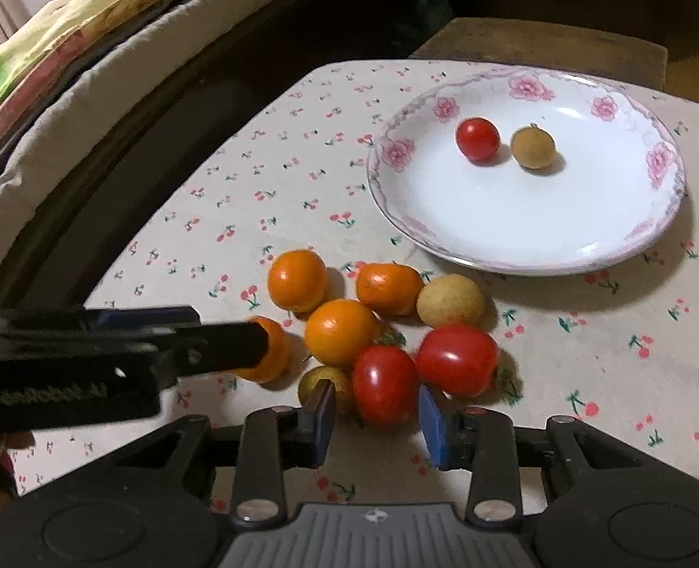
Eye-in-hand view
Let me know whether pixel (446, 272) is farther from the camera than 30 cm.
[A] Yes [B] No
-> B
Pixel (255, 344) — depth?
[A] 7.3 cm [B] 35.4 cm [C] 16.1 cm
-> C
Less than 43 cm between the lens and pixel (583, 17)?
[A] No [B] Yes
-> A
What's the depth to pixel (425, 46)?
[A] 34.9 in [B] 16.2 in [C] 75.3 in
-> B
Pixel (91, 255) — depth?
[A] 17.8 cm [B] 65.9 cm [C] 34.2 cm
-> C
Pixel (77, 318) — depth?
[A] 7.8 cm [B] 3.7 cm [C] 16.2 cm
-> C
